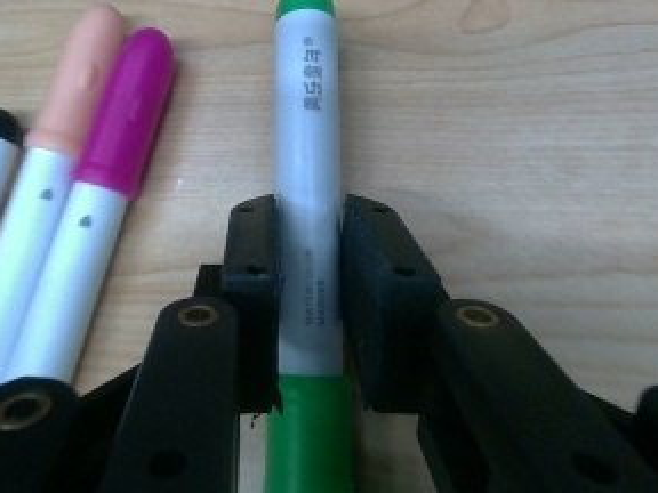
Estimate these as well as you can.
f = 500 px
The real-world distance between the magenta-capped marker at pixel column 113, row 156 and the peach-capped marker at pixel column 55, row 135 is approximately 2 cm.
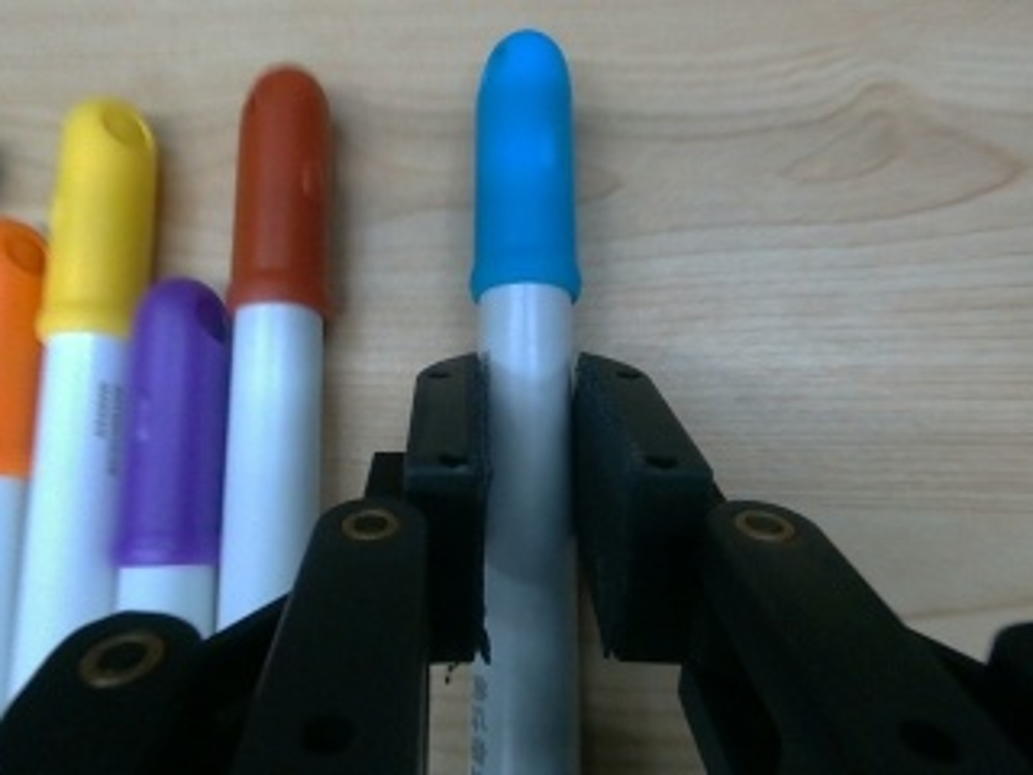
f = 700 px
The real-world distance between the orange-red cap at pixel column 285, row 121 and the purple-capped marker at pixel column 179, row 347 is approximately 4 cm.
